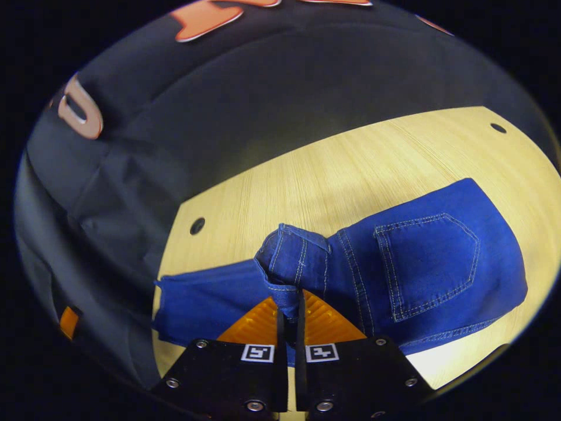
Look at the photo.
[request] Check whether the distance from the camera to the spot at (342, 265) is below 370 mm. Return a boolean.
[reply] true
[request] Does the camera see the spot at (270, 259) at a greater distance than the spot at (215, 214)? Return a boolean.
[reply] false
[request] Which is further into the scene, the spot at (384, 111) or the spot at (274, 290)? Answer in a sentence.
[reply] The spot at (384, 111) is more distant.
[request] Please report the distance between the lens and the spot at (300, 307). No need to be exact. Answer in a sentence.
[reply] Its depth is about 109 mm.
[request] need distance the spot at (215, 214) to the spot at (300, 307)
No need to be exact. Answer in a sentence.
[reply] My estimate is 403 mm.
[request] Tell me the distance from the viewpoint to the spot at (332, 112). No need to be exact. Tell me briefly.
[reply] Roughly 358 mm from the viewpoint.
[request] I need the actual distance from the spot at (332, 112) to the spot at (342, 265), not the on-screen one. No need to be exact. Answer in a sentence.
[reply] The distance is about 365 mm.
